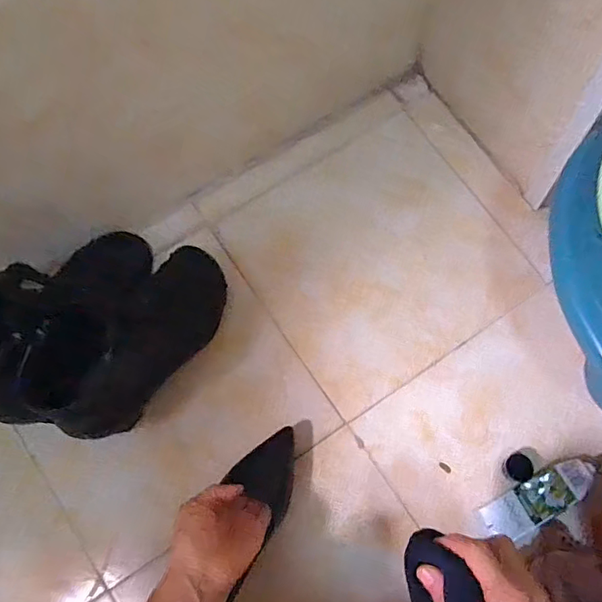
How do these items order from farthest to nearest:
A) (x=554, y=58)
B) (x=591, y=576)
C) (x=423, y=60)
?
(x=423, y=60) → (x=554, y=58) → (x=591, y=576)

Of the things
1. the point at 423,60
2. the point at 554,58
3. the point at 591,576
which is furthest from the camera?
the point at 423,60

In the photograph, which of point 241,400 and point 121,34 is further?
point 241,400

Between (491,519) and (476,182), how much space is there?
1.357 feet

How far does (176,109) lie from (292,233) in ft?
0.57

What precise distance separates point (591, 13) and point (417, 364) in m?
0.36

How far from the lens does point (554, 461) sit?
1.607 ft

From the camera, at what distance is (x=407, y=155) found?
0.66 m

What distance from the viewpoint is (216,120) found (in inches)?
23.18

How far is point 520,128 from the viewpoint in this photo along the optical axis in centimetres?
57.1

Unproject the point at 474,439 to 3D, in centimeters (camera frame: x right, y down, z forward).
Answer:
(19.7, 15.7, 51.4)

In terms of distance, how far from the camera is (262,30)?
0.54m

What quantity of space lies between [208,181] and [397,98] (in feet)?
0.89

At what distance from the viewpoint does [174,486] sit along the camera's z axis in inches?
21.37

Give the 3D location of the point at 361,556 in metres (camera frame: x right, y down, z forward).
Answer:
(0.064, 0.269, 0.477)

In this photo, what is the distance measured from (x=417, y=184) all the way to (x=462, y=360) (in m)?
0.24

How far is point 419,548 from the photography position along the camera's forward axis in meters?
0.34

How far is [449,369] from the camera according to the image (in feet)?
1.79

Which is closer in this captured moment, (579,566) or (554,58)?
(579,566)

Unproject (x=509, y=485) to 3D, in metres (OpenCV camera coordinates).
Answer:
(0.228, 0.202, 0.484)

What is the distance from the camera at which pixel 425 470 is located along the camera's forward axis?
0.51m

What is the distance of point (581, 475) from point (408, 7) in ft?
1.84

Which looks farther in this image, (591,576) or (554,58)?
(554,58)
